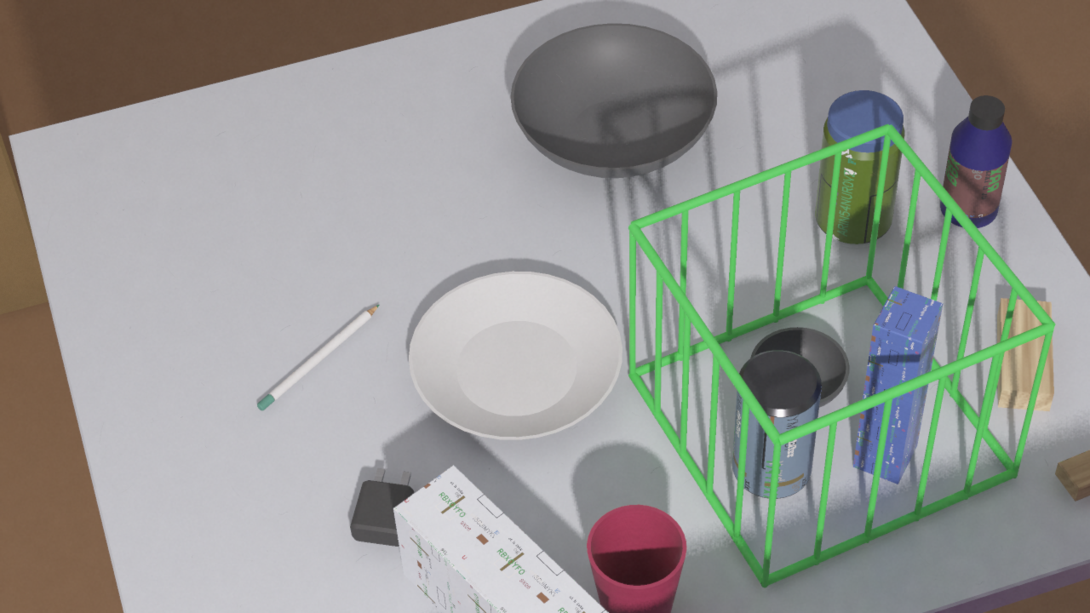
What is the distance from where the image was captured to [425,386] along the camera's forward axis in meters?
1.780

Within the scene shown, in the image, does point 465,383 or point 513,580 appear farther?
point 465,383

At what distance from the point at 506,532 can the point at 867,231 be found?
0.487m

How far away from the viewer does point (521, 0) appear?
10.977 feet

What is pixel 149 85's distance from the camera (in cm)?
325.0

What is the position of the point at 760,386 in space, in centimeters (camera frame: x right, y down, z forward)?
(16.9, 6.3, 164.3)

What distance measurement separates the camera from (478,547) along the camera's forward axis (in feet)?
5.205

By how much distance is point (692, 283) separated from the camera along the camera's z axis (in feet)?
6.137

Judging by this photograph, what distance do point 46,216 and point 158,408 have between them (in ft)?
0.855

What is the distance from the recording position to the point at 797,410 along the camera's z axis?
5.345ft

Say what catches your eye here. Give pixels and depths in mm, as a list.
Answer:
- jar (859,166): 1807 mm
- plug (379,509): 1698 mm

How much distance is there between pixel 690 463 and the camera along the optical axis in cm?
173.5

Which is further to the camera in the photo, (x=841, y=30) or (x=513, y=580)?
(x=841, y=30)

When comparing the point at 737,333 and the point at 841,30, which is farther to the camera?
the point at 841,30

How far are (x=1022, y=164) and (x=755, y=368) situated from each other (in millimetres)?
1550

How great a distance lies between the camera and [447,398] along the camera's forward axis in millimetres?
1783

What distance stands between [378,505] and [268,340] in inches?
8.77

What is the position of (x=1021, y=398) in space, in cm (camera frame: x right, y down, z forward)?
(40.1, 7.7, 175.9)
